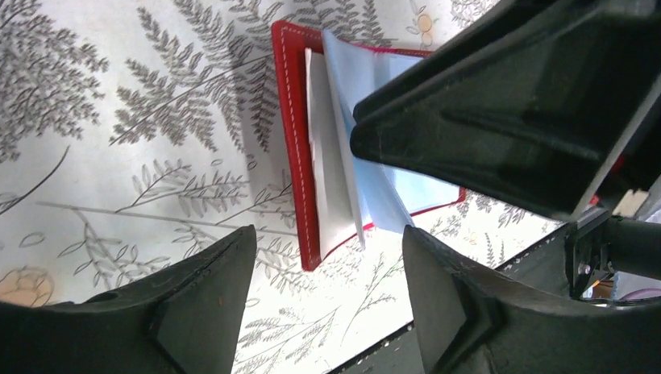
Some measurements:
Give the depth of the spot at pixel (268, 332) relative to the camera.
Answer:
Approx. 18 centimetres
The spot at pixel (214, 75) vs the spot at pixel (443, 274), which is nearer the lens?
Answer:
The spot at pixel (443, 274)
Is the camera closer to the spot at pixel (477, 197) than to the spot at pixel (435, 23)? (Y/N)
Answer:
N
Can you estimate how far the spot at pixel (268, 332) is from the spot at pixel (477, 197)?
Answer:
Approx. 19 centimetres
